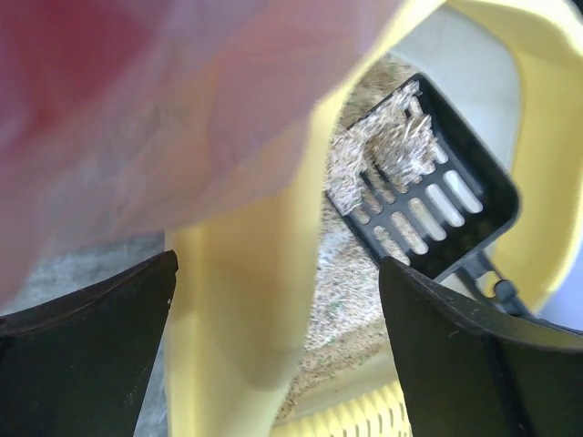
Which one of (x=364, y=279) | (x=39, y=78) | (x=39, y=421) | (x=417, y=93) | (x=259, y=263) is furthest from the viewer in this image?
(x=364, y=279)

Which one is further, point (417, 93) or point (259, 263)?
point (417, 93)

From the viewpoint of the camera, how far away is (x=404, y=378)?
11.5cm

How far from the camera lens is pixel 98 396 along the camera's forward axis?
9.0cm

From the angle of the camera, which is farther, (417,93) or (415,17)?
(417,93)

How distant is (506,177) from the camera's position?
223mm

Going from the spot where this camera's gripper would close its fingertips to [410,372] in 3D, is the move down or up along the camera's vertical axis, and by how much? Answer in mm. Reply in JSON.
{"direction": "down", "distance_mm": 29}

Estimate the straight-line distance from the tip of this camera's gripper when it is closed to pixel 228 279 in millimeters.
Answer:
24

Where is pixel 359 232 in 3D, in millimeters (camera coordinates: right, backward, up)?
(45, -233, -8)

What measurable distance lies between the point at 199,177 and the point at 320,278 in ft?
0.604

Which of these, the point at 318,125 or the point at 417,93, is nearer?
the point at 318,125

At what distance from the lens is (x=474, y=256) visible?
0.729 feet

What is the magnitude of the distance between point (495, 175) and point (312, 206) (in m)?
0.161

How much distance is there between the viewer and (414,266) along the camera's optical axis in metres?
0.234

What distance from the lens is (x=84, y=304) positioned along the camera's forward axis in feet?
0.290

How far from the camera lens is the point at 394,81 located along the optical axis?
0.975ft

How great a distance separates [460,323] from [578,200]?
240mm

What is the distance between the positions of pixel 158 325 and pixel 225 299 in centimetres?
3.6

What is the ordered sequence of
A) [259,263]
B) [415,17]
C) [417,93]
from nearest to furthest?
[415,17]
[259,263]
[417,93]

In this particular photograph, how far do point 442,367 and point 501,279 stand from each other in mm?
168

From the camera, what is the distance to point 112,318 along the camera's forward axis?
0.318 feet

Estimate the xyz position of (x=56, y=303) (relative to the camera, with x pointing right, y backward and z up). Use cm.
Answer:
(-5.9, -9.0, -2.1)

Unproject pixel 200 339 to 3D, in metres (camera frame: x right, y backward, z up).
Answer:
(-0.045, -0.177, -0.059)

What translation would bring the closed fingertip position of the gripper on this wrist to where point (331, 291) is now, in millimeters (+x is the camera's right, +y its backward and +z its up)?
(43, -174, -47)

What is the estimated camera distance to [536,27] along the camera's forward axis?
0.176 m

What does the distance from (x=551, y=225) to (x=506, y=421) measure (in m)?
0.260

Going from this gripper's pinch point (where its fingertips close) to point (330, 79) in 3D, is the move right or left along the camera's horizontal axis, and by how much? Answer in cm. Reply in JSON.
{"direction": "right", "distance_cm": 1.9}
